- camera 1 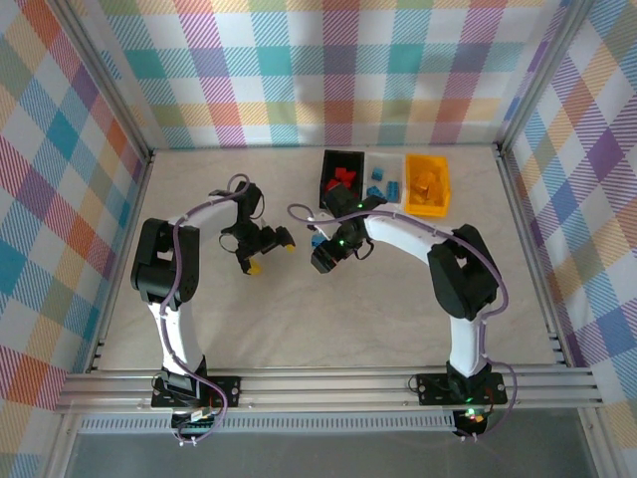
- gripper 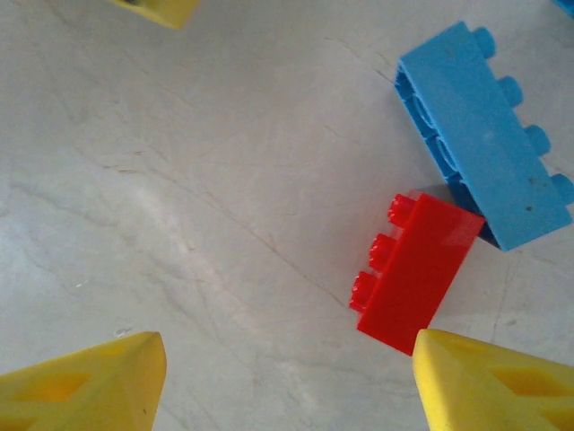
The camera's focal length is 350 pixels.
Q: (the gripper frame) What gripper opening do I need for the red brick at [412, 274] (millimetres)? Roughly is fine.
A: 25
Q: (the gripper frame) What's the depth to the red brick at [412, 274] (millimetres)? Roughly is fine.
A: 106
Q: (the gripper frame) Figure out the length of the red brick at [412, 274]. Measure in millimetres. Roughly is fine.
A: 47
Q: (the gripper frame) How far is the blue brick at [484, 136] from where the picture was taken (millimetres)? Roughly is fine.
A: 97
